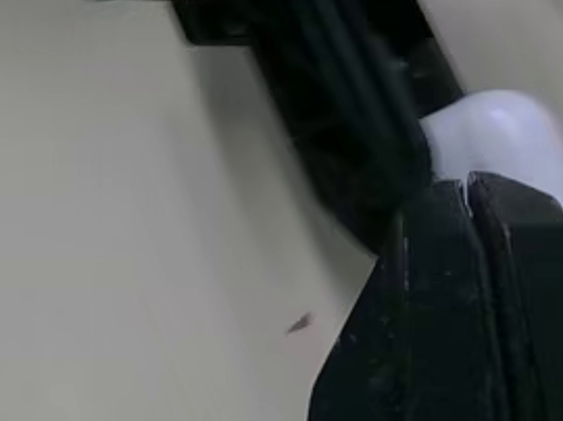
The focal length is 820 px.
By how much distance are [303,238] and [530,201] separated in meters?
0.142

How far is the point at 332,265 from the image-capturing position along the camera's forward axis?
0.717ft

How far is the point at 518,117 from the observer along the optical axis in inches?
6.12

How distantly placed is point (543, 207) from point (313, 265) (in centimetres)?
14.0

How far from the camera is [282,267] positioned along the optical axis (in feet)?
0.713

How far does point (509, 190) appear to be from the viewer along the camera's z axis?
0.279ft

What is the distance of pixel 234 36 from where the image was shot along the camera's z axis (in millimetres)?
178

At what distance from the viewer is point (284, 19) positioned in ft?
0.519

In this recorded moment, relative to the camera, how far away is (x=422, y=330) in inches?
2.67

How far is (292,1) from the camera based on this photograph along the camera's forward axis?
156 mm

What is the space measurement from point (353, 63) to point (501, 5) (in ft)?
0.436

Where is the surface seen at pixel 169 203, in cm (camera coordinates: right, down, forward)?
(-2.9, -0.2, 22.2)

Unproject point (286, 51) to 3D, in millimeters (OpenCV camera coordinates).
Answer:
(1, -31, 159)

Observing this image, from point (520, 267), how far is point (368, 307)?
0.014 m

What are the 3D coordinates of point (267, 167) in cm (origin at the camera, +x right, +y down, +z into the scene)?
(-0.3, -1.2, 22.9)

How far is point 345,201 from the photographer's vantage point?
165mm
